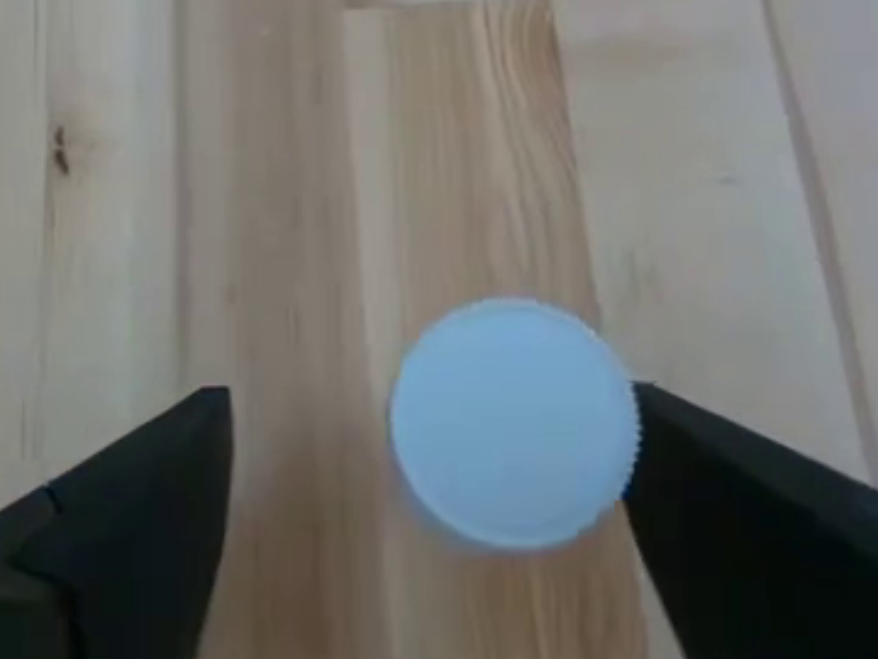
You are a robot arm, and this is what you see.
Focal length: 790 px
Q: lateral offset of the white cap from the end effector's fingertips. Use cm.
right: 0.7 centimeters
